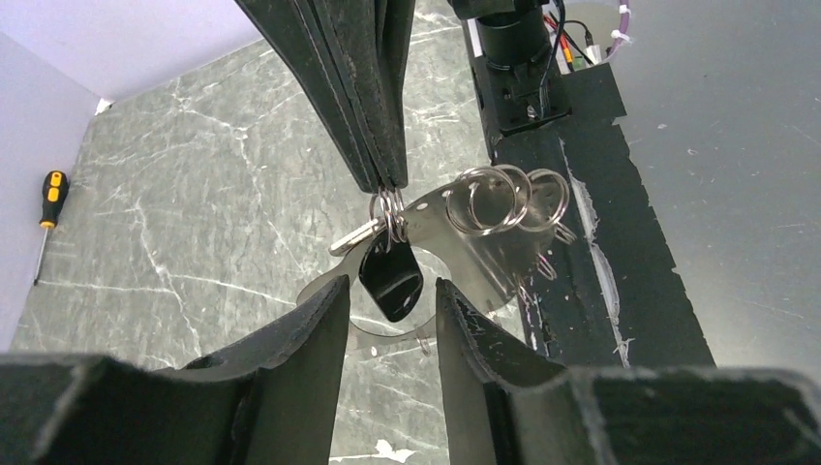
The range from the camera to the black key at (391, 280) is 14 centimeters.
